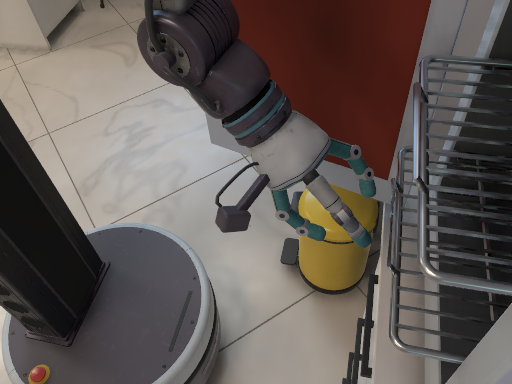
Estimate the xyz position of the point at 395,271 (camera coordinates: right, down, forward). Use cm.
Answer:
(12.6, 7.2, 41.3)

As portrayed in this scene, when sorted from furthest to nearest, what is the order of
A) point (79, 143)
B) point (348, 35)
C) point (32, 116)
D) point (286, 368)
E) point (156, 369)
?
point (32, 116) > point (79, 143) > point (286, 368) > point (156, 369) > point (348, 35)

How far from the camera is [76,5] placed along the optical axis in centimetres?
252.3

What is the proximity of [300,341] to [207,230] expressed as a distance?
0.486 metres

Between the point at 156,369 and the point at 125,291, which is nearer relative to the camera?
the point at 156,369

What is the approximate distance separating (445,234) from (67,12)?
244.8cm

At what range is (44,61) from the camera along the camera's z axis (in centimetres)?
225.7

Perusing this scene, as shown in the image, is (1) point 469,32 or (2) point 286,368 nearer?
(1) point 469,32

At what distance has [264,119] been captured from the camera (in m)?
0.380

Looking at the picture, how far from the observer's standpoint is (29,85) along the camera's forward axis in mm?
2139

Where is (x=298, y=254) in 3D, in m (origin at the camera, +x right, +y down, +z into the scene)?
(0.132, 0.194, 1.424)

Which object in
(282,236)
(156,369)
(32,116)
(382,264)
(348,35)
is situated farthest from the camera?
(32,116)

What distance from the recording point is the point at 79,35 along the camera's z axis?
238.8cm

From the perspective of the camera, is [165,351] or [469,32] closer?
[469,32]

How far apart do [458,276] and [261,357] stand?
1070 mm

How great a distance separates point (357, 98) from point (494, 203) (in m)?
0.211

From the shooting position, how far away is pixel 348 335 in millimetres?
1289

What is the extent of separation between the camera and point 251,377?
4.047 ft

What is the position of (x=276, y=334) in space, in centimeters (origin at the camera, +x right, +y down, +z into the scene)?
(5.8, 40.6, 130.4)

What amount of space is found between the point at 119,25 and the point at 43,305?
6.112 ft

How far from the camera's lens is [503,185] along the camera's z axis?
534mm

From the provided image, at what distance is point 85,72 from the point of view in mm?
2175

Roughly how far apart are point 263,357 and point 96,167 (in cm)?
98.4
